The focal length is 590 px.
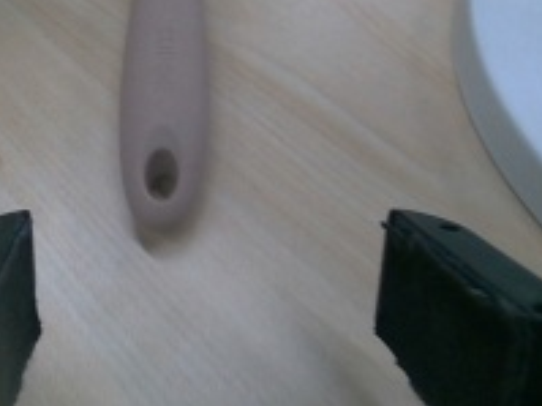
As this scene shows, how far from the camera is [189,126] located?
14.5 cm

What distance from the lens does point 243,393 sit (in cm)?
11.7

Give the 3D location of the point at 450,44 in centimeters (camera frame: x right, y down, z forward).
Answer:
(4.9, -4.4, 17.9)

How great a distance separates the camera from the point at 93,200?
0.138m

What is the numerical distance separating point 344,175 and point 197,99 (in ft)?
0.135

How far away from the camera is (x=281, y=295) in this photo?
0.130 metres

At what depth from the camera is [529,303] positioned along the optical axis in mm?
74

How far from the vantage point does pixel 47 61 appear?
16.2cm

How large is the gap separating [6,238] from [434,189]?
103 mm

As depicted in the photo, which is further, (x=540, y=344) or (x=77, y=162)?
(x=77, y=162)

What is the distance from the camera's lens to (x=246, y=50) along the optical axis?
0.171 meters

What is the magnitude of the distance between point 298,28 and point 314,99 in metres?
0.028

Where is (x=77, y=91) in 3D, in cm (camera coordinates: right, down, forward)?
(-5.3, -3.1, 15.7)

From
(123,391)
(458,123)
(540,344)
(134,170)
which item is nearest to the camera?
(540,344)

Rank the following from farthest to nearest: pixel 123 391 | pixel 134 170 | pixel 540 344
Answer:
pixel 134 170, pixel 123 391, pixel 540 344

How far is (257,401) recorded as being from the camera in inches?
4.59

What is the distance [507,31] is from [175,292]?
0.362ft

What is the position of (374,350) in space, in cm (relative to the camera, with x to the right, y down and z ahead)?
(2.0, 3.0, 12.6)

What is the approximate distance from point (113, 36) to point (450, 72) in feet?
0.311

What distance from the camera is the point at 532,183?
5.82 inches

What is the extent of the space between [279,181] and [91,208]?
0.046 m

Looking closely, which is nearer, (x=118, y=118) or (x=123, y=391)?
(x=123, y=391)
